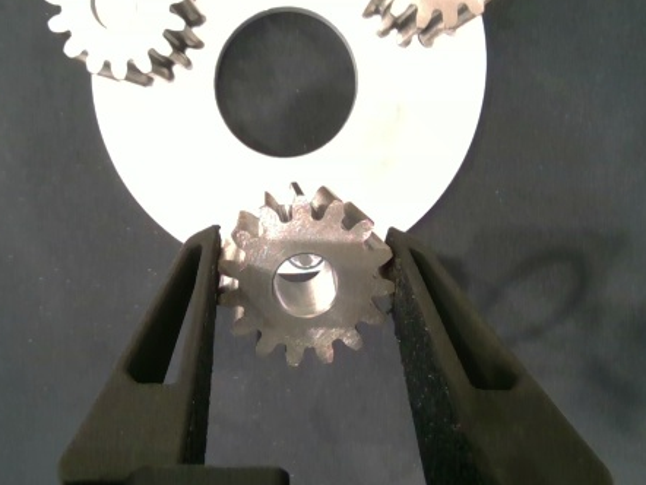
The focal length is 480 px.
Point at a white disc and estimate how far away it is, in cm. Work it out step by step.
Position in the image: (198, 178)
Edges: (99, 120), (479, 112)
Span in pixels = √((479 - 99)² + (120 - 112)²) = 380 px
Real span ≈ 13.7 cm
Distance from the camera = focal length × real span / span in pixels = 480 × 13.7 / 380 = 17.3 cm
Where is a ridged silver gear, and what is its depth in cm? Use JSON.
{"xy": [426, 16], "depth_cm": 14.3}
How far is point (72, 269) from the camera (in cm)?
19.4
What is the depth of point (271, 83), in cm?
17.2
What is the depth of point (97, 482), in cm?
6.4
